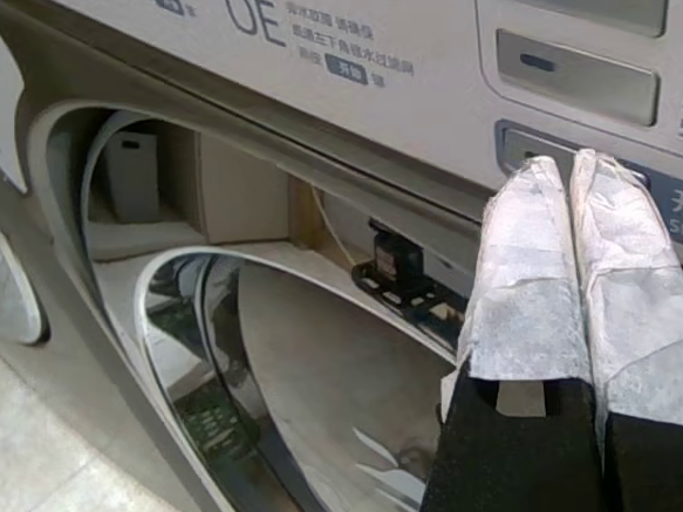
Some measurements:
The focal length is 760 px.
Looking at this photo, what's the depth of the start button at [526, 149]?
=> Roughly 13.2 cm.
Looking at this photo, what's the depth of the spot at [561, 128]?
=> Roughly 12.2 cm.
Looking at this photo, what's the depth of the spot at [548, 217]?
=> Roughly 10.5 cm.
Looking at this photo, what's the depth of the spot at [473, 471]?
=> Roughly 7.4 cm.
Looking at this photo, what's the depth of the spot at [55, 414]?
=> Roughly 133.1 cm.
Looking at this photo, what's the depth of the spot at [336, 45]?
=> Roughly 15.1 cm.
